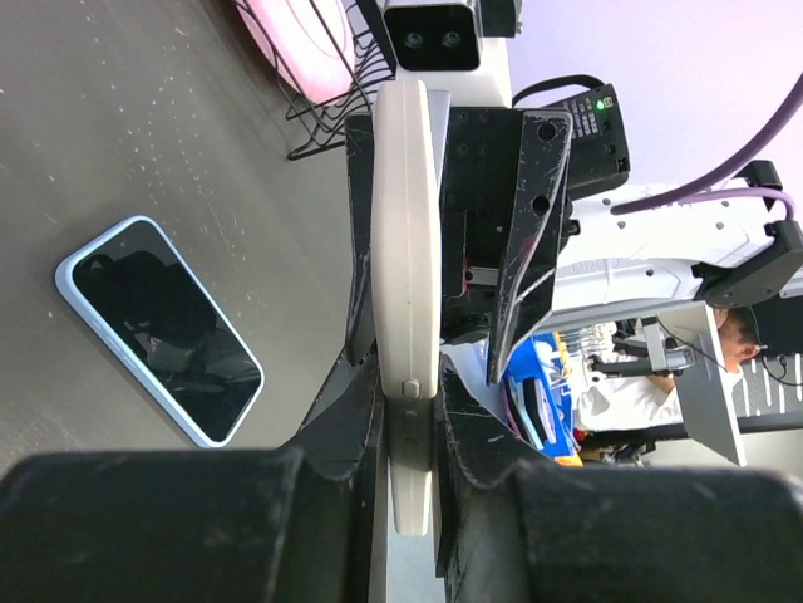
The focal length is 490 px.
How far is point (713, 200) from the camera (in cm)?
41.1
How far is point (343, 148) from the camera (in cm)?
60.0
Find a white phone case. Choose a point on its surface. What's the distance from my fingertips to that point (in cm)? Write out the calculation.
Where the fingertips would meet: pixel (411, 365), depth ≈ 14.9 cm
White phone case: pixel (65, 285), depth ≈ 25.8 cm
Ahead = object depth - fingertip depth = 25.8 - 14.9 = 10.9 cm
Right of the fingertips ≈ -18.3 cm
Down from the fingertips ≈ -2.8 cm
Total distance = √(ahead² + right² + down²) = √(10.9² + (-18.3)² + (-2.8)²) = 21.5 cm
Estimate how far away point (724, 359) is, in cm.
94.8
